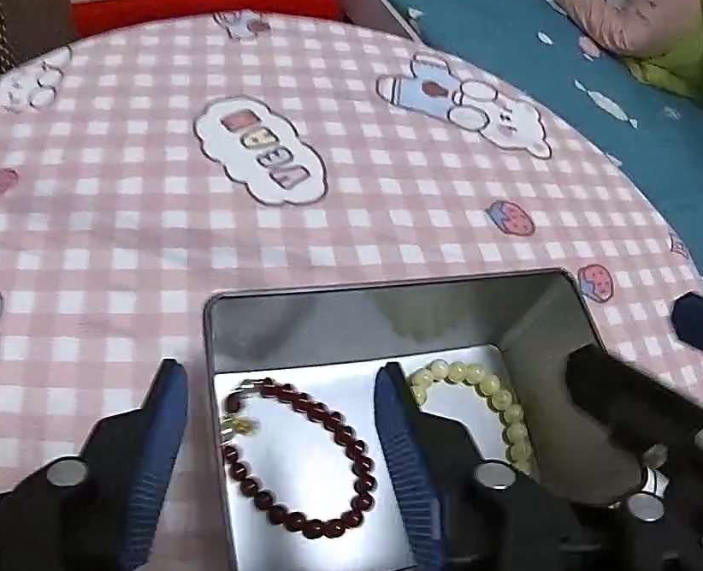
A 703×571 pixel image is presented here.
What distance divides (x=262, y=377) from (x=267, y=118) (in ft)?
0.56

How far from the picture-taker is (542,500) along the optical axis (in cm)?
7.5

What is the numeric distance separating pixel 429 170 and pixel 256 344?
17.5 centimetres

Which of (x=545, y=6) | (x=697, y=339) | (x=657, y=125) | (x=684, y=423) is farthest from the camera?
(x=545, y=6)

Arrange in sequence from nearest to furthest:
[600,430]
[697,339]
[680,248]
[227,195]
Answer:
[697,339] → [600,430] → [227,195] → [680,248]

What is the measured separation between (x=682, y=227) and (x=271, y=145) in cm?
86.3

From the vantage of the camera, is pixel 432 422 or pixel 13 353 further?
pixel 13 353

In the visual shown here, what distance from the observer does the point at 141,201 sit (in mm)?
255

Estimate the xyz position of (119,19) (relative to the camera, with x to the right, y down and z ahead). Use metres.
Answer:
(-0.506, -0.591, 0.982)

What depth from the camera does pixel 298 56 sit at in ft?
1.16

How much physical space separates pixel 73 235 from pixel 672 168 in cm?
110.9

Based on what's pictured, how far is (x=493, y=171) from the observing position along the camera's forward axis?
0.33 m

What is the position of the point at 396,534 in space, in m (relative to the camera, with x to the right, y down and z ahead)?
(0.020, 0.100, 0.196)

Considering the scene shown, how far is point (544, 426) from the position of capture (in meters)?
0.22

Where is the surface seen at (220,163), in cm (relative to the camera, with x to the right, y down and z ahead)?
(-7.3, -6.8, 28.2)

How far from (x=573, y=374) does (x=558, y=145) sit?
289 millimetres

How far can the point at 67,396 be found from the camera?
192mm

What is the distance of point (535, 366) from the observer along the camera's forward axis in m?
0.23

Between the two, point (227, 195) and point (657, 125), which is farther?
point (657, 125)

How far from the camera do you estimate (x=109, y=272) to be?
0.749 feet

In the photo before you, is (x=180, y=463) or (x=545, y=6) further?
(x=545, y=6)

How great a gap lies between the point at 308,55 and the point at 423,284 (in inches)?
9.75

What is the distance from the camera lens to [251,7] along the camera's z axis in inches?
42.93
